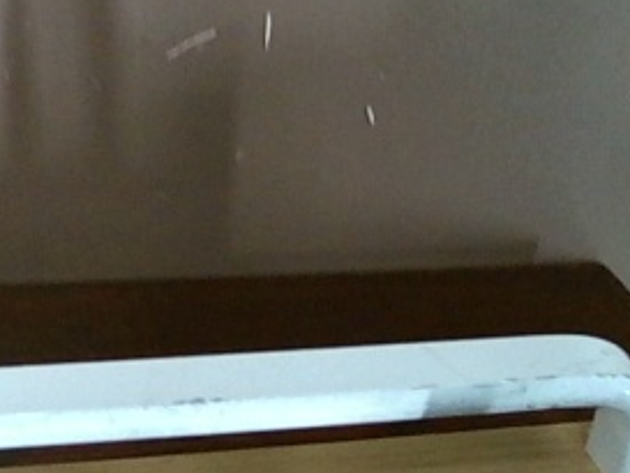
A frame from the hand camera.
Looking through the camera, the white handle near (201, 407) is about 0.15 m away.
Along the camera's viewing axis, the spot at pixel (550, 287) is 0.33 m out.
The depth of the spot at pixel (79, 56) is 0.27 m.
From the lens, the spot at pixel (312, 393) is about 0.16 m away.
Going straight from the white handle near (201, 407) to the spot at pixel (220, 169) covers 0.16 m.
